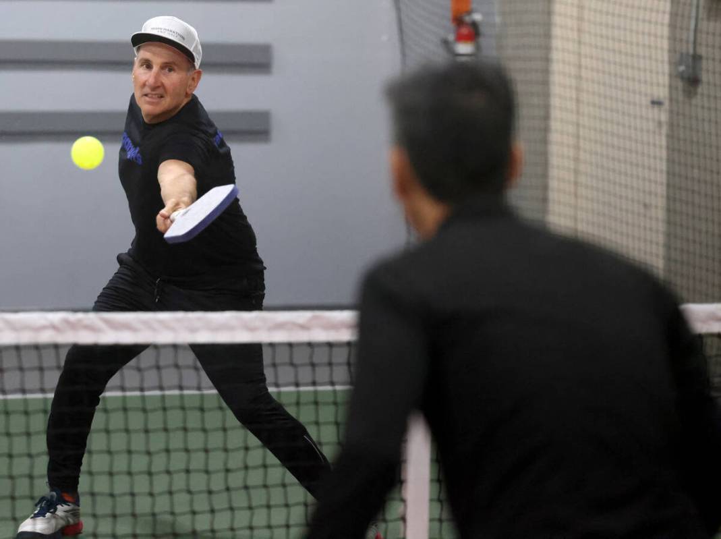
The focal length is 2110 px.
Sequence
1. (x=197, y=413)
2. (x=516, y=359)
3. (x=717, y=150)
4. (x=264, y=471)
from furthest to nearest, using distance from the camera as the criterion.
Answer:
(x=717, y=150) → (x=197, y=413) → (x=264, y=471) → (x=516, y=359)

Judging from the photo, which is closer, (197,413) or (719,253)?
(197,413)

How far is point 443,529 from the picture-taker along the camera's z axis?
6070mm

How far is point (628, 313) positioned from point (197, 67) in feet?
14.0

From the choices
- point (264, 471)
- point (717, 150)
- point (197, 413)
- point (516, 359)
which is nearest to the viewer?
point (516, 359)

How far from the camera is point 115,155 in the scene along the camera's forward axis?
12.7m

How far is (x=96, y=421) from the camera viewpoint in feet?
29.2

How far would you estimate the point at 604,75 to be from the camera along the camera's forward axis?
39.6ft

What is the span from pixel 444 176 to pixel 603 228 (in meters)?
10.2

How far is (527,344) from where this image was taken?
2014 millimetres

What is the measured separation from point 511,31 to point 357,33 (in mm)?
1080

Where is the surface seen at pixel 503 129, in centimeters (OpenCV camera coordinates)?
(14, -14, 207)

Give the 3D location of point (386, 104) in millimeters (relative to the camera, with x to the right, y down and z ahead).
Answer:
(27, -171, 2182)

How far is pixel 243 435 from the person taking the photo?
8.55 m

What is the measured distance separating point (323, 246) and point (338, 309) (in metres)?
0.41

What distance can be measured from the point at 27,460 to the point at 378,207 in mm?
5892

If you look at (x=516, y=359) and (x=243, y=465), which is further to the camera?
(x=243, y=465)

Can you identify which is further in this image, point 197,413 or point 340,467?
point 197,413

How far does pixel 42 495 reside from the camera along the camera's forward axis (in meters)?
6.62

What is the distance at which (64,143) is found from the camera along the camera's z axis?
496 inches

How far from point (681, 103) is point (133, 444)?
472 centimetres

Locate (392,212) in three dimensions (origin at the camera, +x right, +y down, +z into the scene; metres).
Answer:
(0.20, -0.36, 13.24)

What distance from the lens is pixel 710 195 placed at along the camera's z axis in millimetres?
11875
